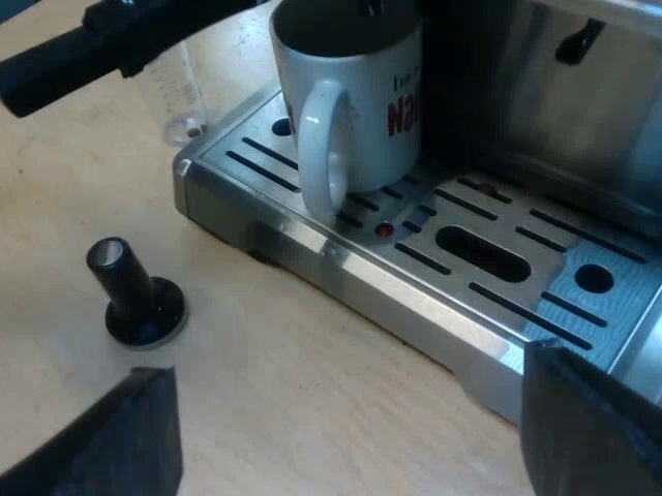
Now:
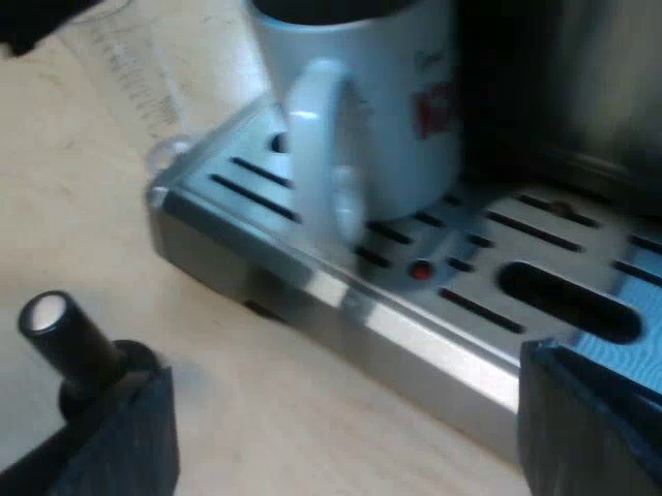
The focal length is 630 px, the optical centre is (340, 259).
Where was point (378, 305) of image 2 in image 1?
[351, 254]
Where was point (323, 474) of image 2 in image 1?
[308, 374]
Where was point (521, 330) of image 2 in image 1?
[450, 273]
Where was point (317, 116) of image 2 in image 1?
[320, 120]
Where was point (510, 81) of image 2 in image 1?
[457, 92]
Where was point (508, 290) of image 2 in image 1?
[445, 246]
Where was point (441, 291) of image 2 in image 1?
[397, 245]
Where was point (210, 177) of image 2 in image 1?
[225, 152]
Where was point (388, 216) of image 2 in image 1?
[363, 189]
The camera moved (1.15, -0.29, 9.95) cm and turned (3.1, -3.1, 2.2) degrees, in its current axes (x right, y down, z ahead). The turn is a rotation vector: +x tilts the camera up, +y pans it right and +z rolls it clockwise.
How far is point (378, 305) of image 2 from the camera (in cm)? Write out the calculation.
Same point in image 1: (351, 254)
Lens distortion: small
Corrected for the turn = (351, 254) rotated by (-3.1, 3.1, -2.2) degrees = (386, 287)
Shift in y = 287 - 305 = -18 px
Pixels from centre = 287 - 259 = 28 px
Depth = (focal length · move down - pixels from centre · move ahead) / shift = (630 · (-0.29) - 28 · 9.95) / (-18) = (-182.7 - 278.6) / (-18) = -461.3 / (-18) = 25.6 cm
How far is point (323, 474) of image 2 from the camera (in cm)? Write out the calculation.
Same point in image 1: (308, 374)
Lens distortion: small
Corrected for the turn = (308, 374) rotated by (-3.1, 3.1, -2.2) degrees = (347, 410)
Shift in y = 410 - 474 = -64 px
Pixels from centre = 410 - 259 = 151 px
Depth = (focal length · move down - pixels from centre · move ahead) / shift = (630 · (-0.29) - 151 · 9.95) / (-64) = (-182.7 - 1502.45) / (-64) = -1685.15 / (-64) = 26.3 cm
